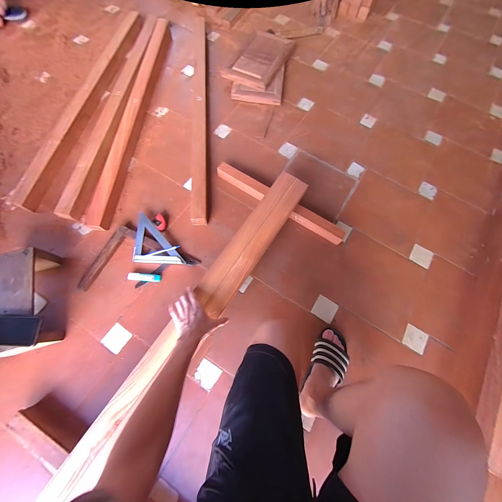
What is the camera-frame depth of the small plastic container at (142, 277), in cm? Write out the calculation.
Edges: (127, 276), (161, 279)
Physical size across the view ≈ 11.7 cm
Apparent size = √((161 - 127)² + (279 - 276)²) = 34 px
Focal length ≈ 210 px
Depth = focal length × physical size / apparent size = 210 × 11.7 / 34 = 72.3 cm
